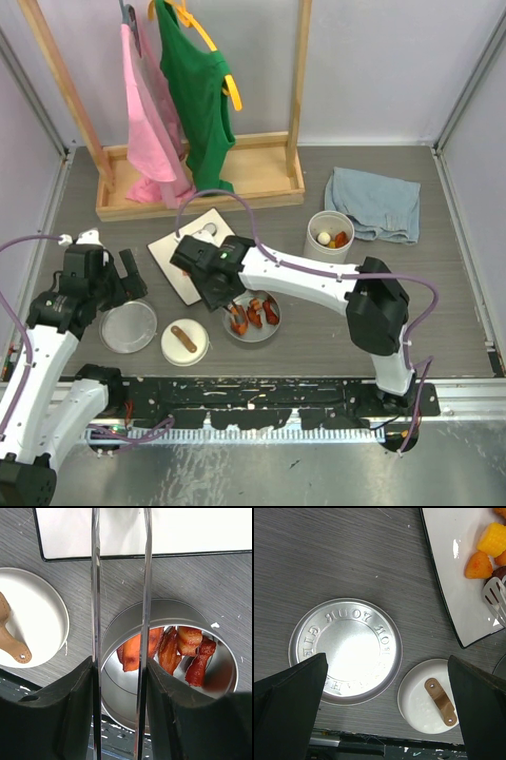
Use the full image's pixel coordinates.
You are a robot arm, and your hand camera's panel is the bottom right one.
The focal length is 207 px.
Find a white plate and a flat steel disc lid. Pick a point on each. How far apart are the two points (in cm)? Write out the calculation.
White plate: at (468, 613), depth ~ 27.3 cm
Flat steel disc lid: at (345, 650), depth ~ 26.5 cm
Offset across the image ~ 16.9 cm
Depth offset = 27.3 - 26.5 = 0.8 cm
Distance = sqrt(offset across the image**2 + depth offset**2) = sqrt(16.9**2 + 0.8**2) = 16.9 cm
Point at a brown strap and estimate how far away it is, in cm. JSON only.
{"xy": [432, 695], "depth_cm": 27.3}
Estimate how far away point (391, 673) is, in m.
0.283
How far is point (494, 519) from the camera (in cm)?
26.2
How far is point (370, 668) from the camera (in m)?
0.276
